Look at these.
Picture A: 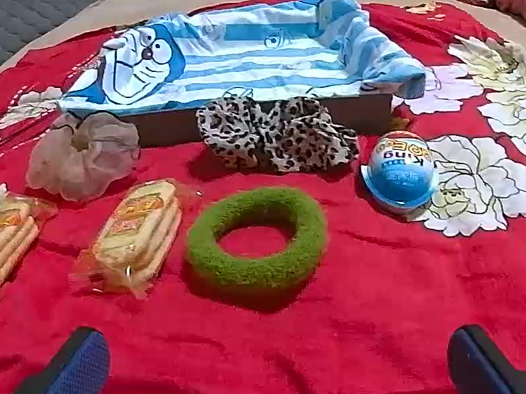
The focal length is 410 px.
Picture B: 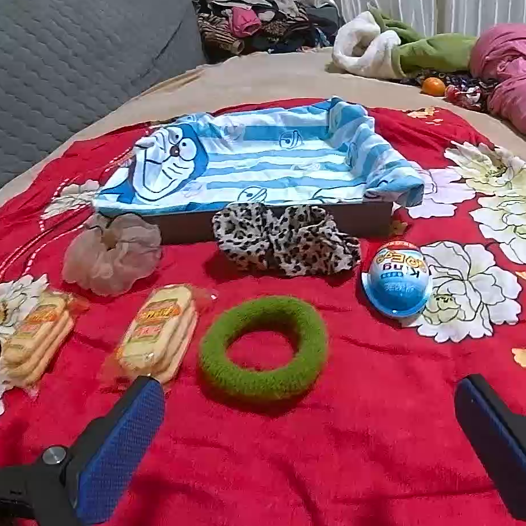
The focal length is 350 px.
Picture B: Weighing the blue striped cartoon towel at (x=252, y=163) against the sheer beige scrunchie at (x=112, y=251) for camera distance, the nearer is the sheer beige scrunchie.
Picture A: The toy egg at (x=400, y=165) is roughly 50 millimeters across.
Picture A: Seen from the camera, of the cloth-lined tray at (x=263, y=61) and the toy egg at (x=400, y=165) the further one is the cloth-lined tray.
